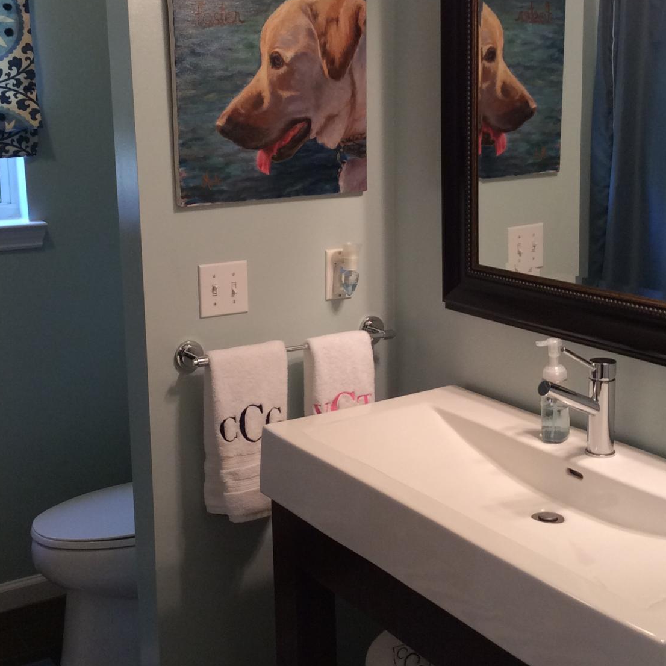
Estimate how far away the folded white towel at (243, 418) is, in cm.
238.8
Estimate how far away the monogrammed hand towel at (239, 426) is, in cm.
238.8
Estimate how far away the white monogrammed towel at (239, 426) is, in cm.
238.8
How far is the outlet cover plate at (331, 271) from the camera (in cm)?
253.9
